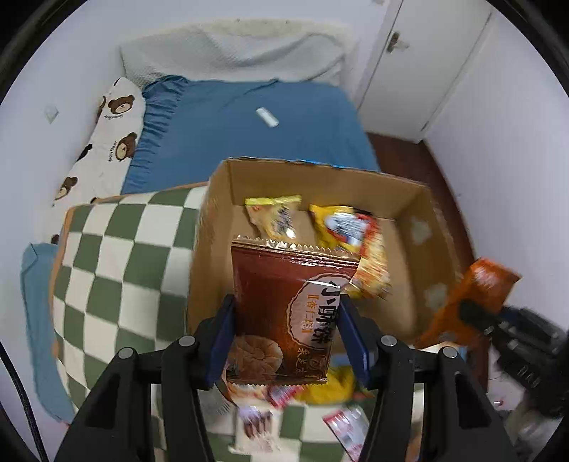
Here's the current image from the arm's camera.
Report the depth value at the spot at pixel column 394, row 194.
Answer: approximately 31.8 cm
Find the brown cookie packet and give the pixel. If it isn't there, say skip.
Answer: column 285, row 302
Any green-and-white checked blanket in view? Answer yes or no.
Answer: yes
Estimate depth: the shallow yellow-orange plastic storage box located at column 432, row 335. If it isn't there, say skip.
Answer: skip
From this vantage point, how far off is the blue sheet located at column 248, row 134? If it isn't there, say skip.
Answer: approximately 88.4 cm
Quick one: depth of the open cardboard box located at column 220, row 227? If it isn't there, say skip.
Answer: approximately 28.9 cm
